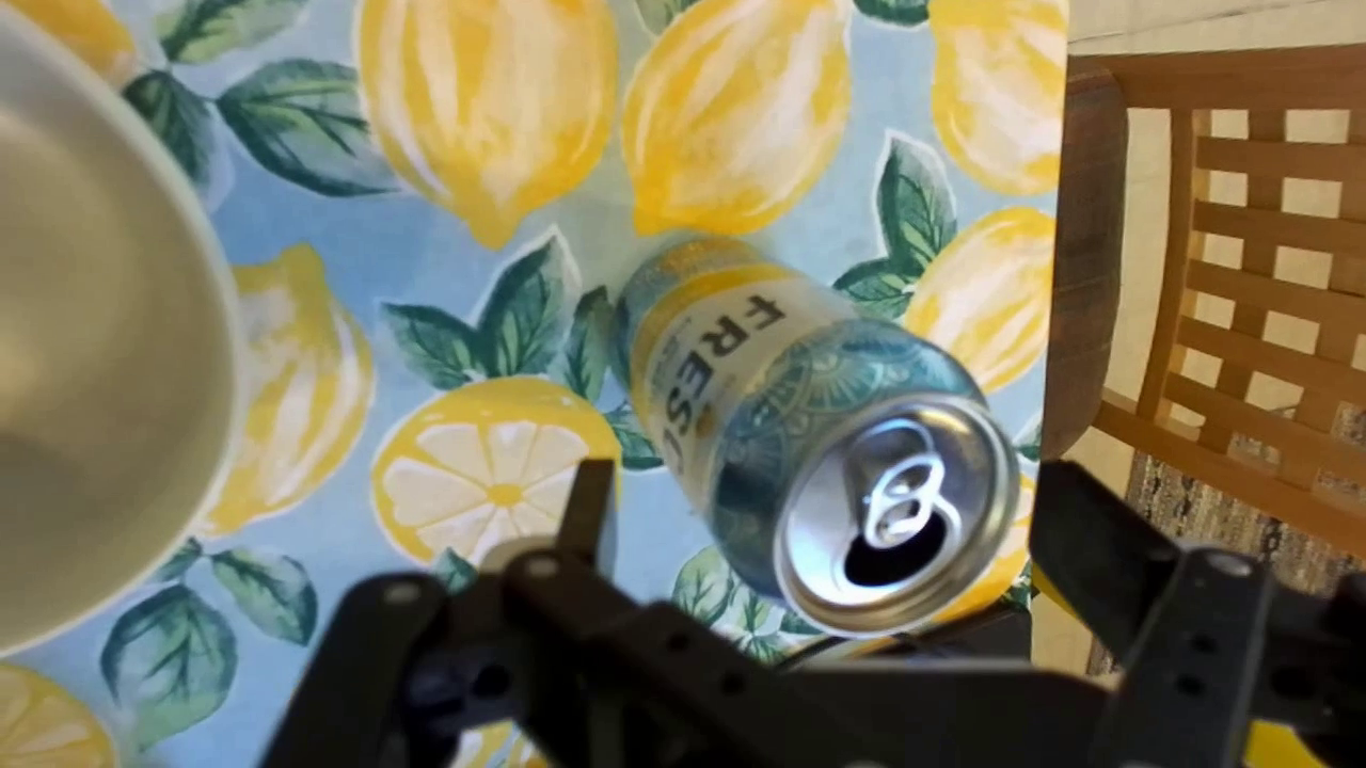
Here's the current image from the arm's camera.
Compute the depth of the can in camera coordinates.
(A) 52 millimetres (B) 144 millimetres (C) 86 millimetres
B

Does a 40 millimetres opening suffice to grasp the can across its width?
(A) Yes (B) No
B

